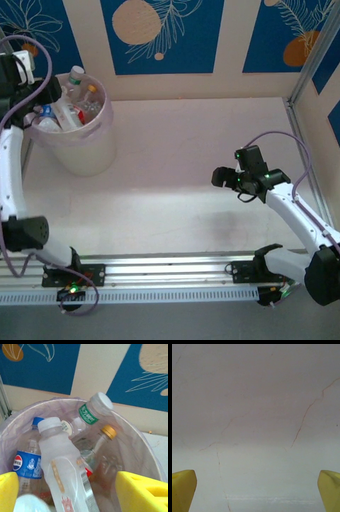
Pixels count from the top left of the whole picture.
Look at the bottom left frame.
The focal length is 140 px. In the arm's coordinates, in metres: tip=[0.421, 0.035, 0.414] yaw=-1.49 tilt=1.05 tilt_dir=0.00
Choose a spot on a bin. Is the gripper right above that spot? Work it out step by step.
Bin: pixel (143, 440)
Going straight down, the gripper lands at: (56, 498)
Gap right in the image ≈ 0.148 m
Gap up in the image ≈ 0.090 m
Image right, in the arm's axes = (cos(yaw), sin(yaw)) = (cos(-1.49), sin(-1.49)) = (0.081, -0.997)
Image up, in the arm's axes = (-sin(yaw), cos(yaw)) = (0.997, 0.081)
Move = gap right × image right + gap up × image up = 0.148 × (0.081, -0.997) + 0.090 × (0.997, 0.081) = (0.102, -0.140) m
Goal = tip + move = (0.421, 0.035) + (0.102, -0.140) = (0.523, -0.105) m
Length of the move = √(0.102² + (-0.140)²) = 0.173 m
Lined up (within 0.02 m)? 0.173 ≥ 0.02, so no
